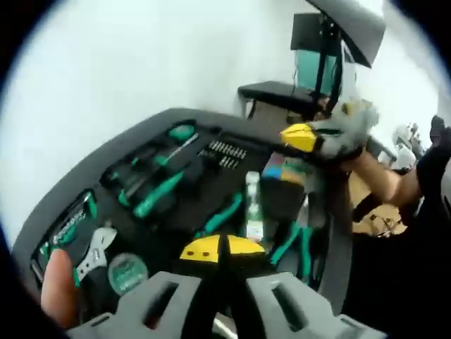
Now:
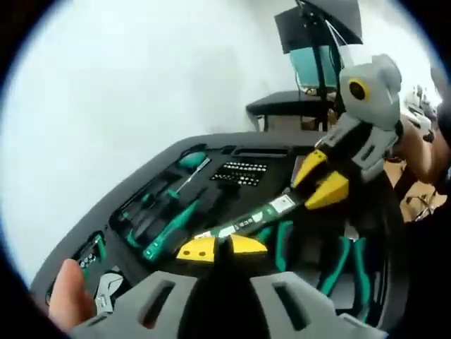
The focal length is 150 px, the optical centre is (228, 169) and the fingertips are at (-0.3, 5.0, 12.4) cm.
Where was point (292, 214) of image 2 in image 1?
[260, 198]
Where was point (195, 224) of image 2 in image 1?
[181, 191]
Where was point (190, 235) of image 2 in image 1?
[177, 199]
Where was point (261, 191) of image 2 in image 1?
[238, 173]
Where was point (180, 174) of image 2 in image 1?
[169, 143]
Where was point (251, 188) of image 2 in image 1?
[230, 170]
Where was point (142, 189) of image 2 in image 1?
[131, 152]
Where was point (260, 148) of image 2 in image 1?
[243, 136]
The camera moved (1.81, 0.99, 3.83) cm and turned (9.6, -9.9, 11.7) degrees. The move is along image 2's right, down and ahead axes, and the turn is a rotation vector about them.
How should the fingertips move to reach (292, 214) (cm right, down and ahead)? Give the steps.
Same point in image 1: (260, 198)
Lens distortion: small
With the camera's turn undone = (260, 198) rotated by (-9.6, 9.9, -11.7) degrees = (299, 217)
Shift in x = 299 - 292 = 7 px, too small to triangulate
Depth ≈ 13.9 cm
Right of the camera ≈ 6.5 cm
Down from the camera ≈ 4.6 cm
From the fingertips = (right, down, depth) - fingertips = (6.5, 4.6, 13.9) - (-0.3, 5.0, 12.4) = (6.8, -0.4, 1.5) cm
Between the fingers? no
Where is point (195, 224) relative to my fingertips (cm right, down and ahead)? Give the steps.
Same point in image 1: (181, 191)
Lens distortion: small
With the camera's turn undone = (181, 191) rotated by (-9.6, 9.9, -11.7) degrees = (215, 223)
Shift in x = 215 - 195 = 20 px
Pixels from centre = 215 - 228 = -13 px
Depth = (focal length × move right - pixels from centre × move ahead) / shift = (150 × 1.81 - (-13) × 3.83) / 20 = (271.5 - (-49.79)) / 20 = 321.29 / 20 = 16.1 cm
Right of the camera ≈ -3.8 cm
Down from the camera ≈ 6.2 cm
From the fingertips = (right, down, depth) - fingertips = (-3.8, 6.2, 16.1) - (-0.3, 5.0, 12.4) = (-3.5, 1.2, 3.7) cm
Between the fingers? no
